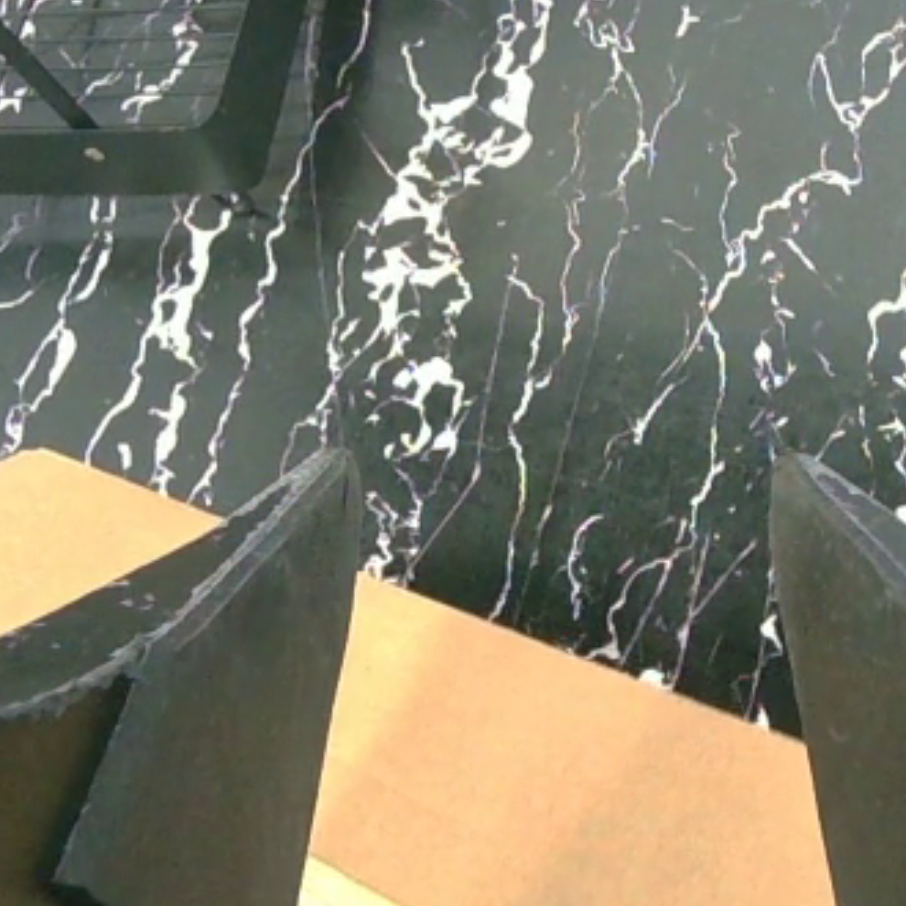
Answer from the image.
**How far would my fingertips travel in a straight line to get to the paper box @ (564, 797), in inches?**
2.9 in.

